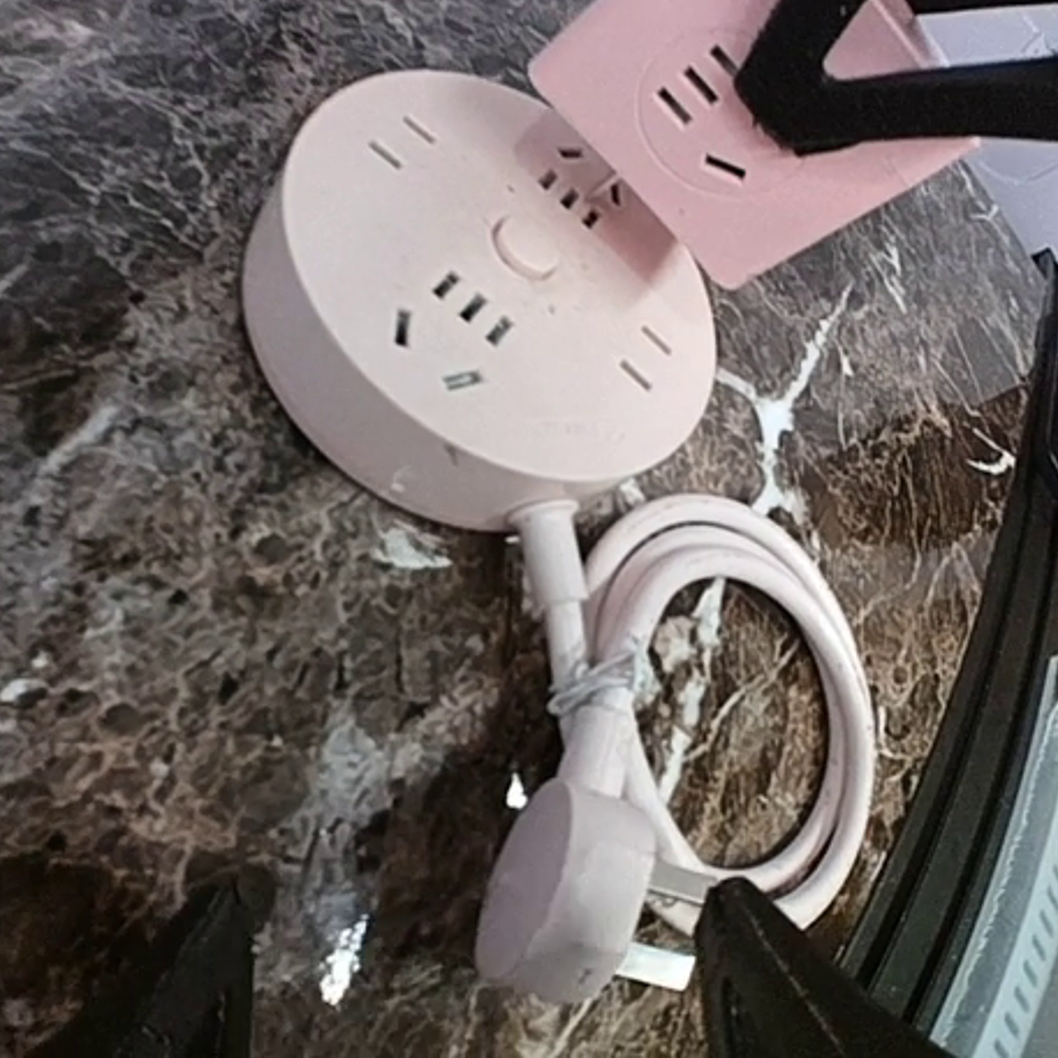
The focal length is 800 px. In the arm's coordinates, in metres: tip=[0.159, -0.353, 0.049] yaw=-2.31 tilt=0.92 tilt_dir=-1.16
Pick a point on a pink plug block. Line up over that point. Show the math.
Pink plug block: at (642, 68)
Spot straight below the gripper: (374, 899)
Offset right in the picture ≈ 0.014 m
Offset up in the picture ≈ 0.130 m
Picture right, in the arm's axes = (cos(yaw), sin(yaw)) = (cos(-2.31), sin(-2.31)) = (-0.674, -0.739)
Picture up, in the arm's axes = (-sin(yaw), cos(yaw)) = (0.739, -0.674)
Move = offset right · picture right + offset up · picture up = 0.014 · (-0.674, -0.739) + 0.130 · (0.739, -0.674) = (0.087, -0.098) m
Target = tip + move = (0.159, -0.353) + (0.087, -0.098) = (0.246, -0.451) m
Length of the move = √(0.087² + (-0.098)²) = 0.131 m
Lined up to begin with (within 0.02 m)? 0.131 ≥ 0.02, so no
